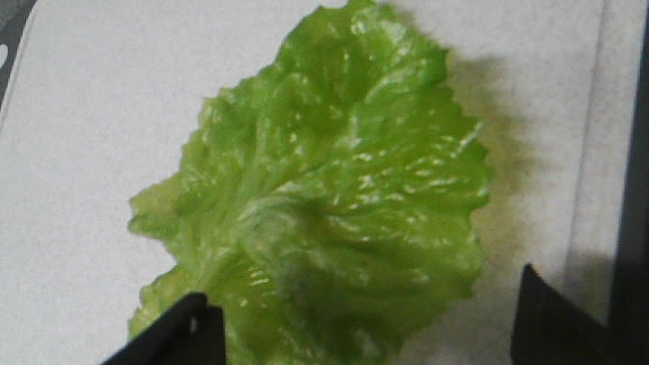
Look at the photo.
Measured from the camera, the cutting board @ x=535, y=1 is 0.155 m away.
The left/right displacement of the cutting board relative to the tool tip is 0.046 m right.
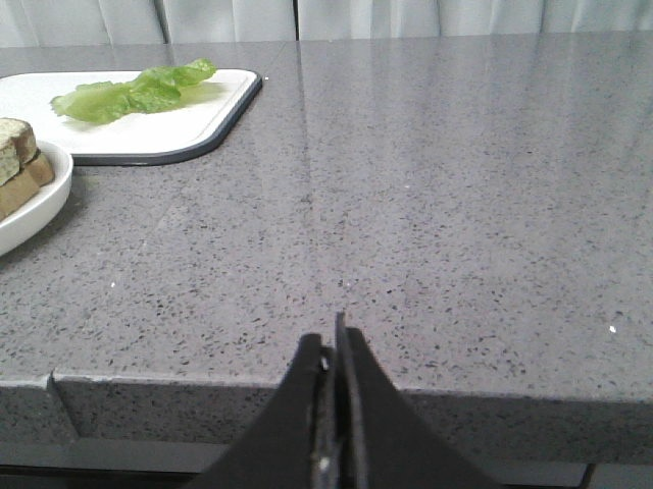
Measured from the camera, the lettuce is 0.438 m away.
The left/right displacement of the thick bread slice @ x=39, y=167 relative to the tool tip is 0.193 m left.
